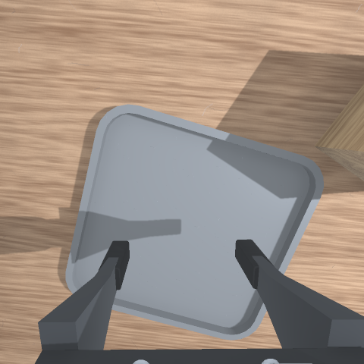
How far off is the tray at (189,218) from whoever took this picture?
Roughly 18.1 centimetres.
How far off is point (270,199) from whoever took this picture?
Roughly 18.1 centimetres.
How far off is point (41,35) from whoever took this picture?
Roughly 14.8 centimetres.
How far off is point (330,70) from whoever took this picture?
Roughly 16.5 centimetres.
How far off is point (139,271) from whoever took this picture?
Roughly 19.0 centimetres.
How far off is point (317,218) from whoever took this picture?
Roughly 19.0 centimetres.
